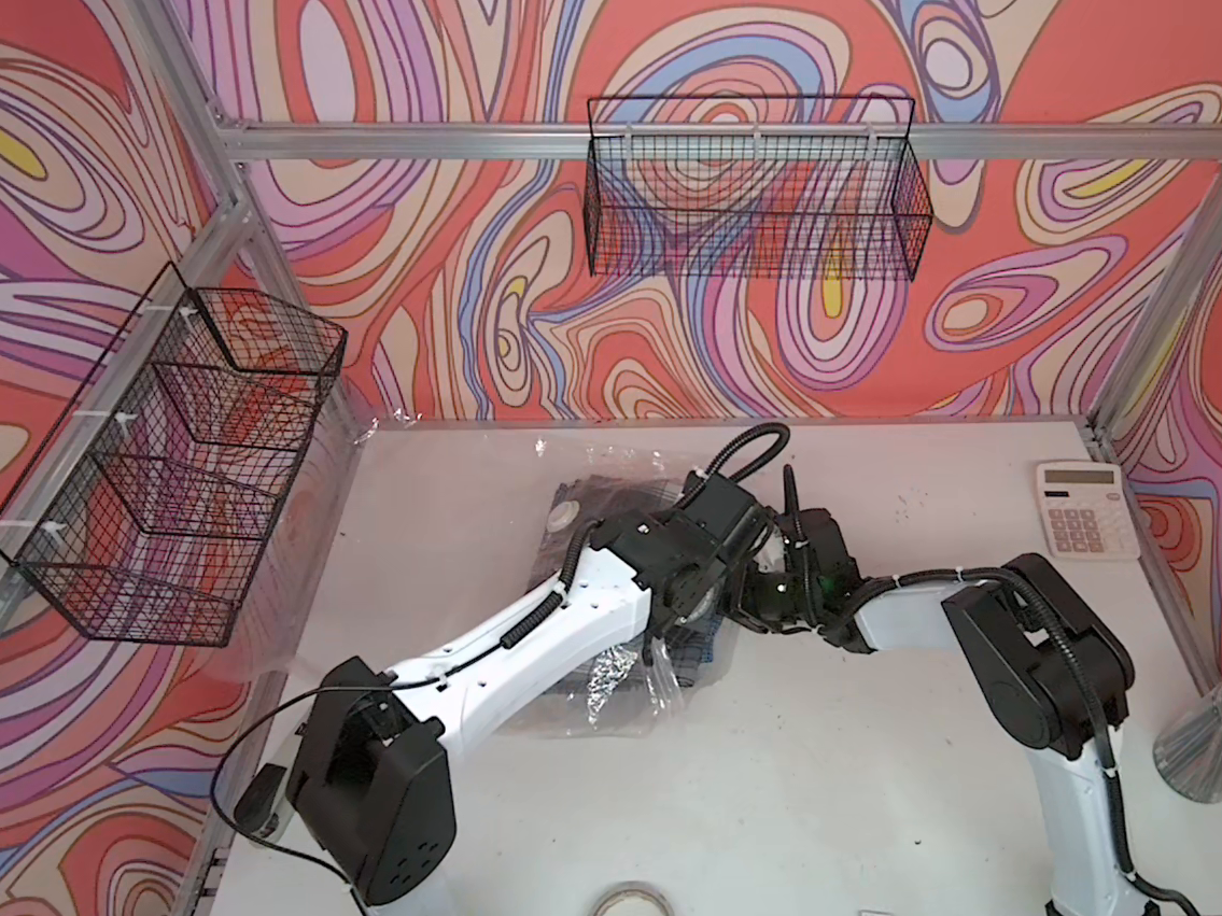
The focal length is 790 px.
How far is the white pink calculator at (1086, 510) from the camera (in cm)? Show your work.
True span ≈ 12.5 cm
Opposite edges: (1042, 518), (1129, 503)
Span in pixels = √((1129 - 1042)² + (518 - 503)²) = 88 px
Depth = focal length × true span / span in pixels = 790 × 12.5 / 88 = 112.2 cm
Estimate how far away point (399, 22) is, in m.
0.837
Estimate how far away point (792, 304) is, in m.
1.113
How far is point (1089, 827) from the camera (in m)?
0.603
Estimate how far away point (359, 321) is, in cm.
111.4
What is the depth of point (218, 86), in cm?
86.9
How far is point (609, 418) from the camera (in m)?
1.252
